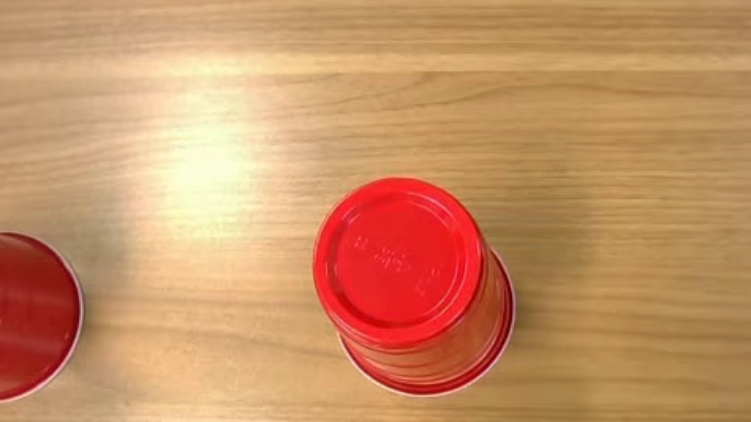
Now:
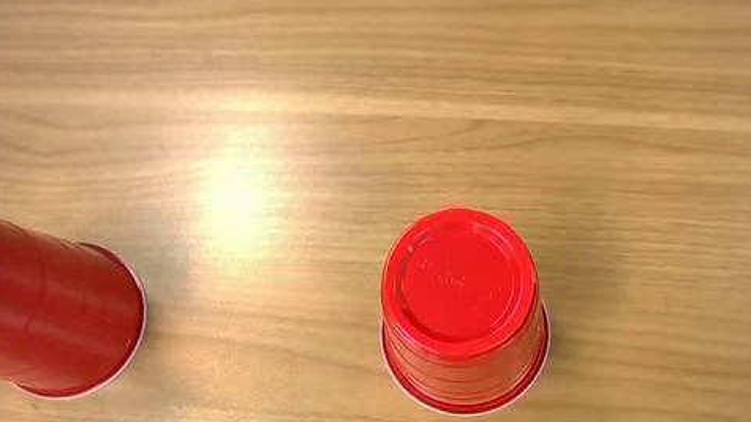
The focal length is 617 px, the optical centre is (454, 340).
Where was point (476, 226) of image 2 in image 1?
[414, 197]
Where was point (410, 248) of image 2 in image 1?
[342, 225]
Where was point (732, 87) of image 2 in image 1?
[704, 21]
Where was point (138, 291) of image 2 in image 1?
[72, 281]
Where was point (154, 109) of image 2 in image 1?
[73, 80]
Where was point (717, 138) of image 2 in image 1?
[688, 79]
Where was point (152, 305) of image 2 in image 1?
[88, 296]
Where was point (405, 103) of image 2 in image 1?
[347, 58]
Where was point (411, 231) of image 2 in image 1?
[343, 205]
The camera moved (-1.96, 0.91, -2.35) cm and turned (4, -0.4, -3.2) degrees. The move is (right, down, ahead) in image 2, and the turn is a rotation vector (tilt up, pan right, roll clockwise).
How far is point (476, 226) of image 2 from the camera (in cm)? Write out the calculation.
Same point in image 1: (414, 197)
Lens distortion: small
Corrected for the turn = (414, 197) rotated by (-4, 0.4, 3.2) degrees = (426, 240)
Shift in x = 426 - 476 = -50 px
Pixels from centre = 426 - 454 = -28 px
Depth = (focal length * move right - pixels from centre * move ahead) / shift = (617 * (-1.96) - (-28) * (-2.35)) / (-50) = (-1209.32 - 65.8) / (-50) = -1275.12 / (-50) = 25.5 cm
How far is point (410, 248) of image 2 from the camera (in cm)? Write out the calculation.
Same point in image 1: (342, 225)
Lens distortion: small
Corrected for the turn = (342, 225) rotated by (-4, 0.4, 3.2) degrees = (353, 263)
Shift in x = 353 - 410 = -57 px
Pixels from centre = 353 - 454 = -101 px
Depth = (focal length * move right - pixels from centre * move ahead) / shift = (617 * (-1.96) - (-101) * (-2.35)) / (-57) = (-1209.32 - 237.35) / (-57) = -1446.67 / (-57) = 25.4 cm
